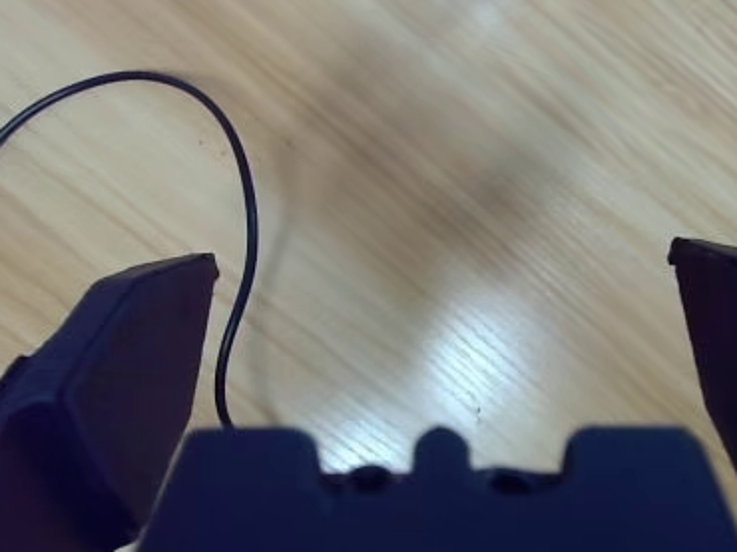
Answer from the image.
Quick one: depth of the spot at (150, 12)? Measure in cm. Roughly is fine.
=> I'd estimate 26 cm.
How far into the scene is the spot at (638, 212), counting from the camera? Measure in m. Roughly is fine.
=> Approximately 0.24 m.
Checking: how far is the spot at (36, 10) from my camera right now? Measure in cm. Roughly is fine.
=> 26 cm, roughly.
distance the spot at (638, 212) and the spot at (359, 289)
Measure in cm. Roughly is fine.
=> About 12 cm, straight-line.
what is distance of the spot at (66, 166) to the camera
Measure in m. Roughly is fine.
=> Estimated at 0.26 m.
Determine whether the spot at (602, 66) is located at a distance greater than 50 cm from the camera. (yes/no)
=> no
